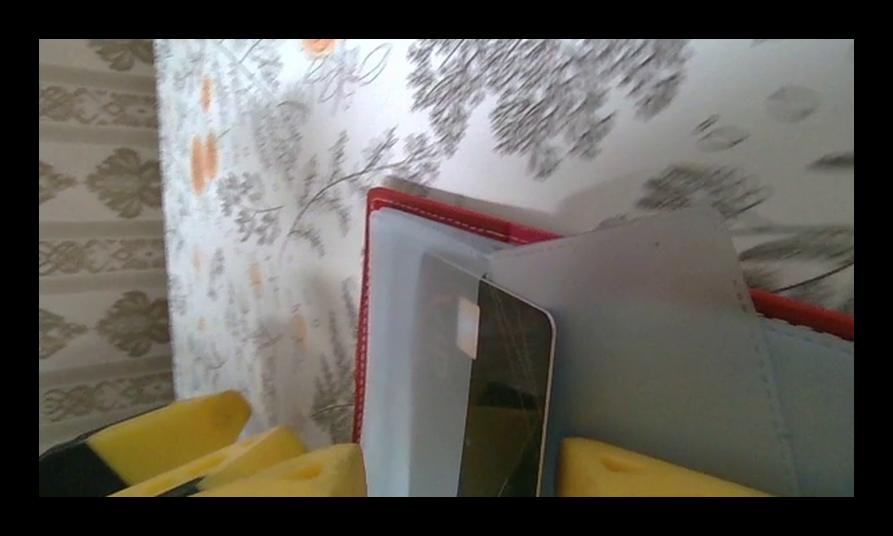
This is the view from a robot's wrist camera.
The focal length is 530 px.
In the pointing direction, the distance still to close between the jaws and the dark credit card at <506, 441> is 0.3 inches.
